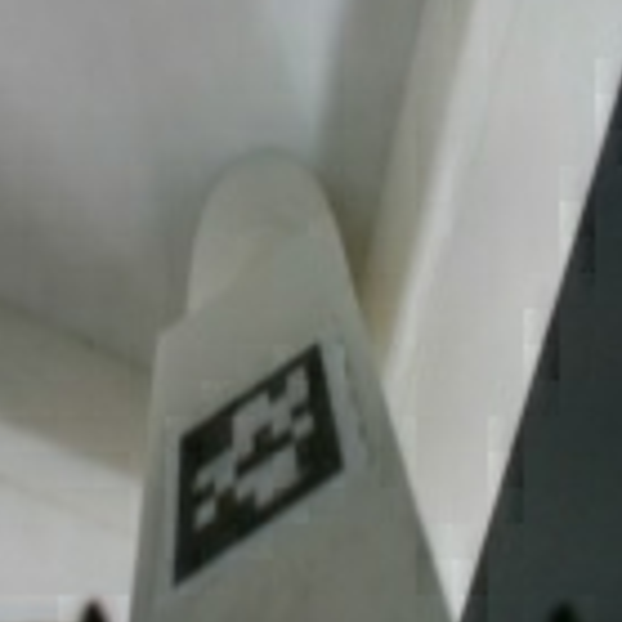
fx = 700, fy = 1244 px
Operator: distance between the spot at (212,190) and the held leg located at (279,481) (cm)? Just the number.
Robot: 6.9
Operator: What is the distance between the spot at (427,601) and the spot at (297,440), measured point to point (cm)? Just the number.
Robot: 2.5
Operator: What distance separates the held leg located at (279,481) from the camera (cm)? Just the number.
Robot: 8.2
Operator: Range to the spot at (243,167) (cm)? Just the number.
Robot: 14.1
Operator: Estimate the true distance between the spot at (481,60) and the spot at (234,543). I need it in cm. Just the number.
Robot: 6.5
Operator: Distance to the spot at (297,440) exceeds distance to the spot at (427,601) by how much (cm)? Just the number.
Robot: 2.1
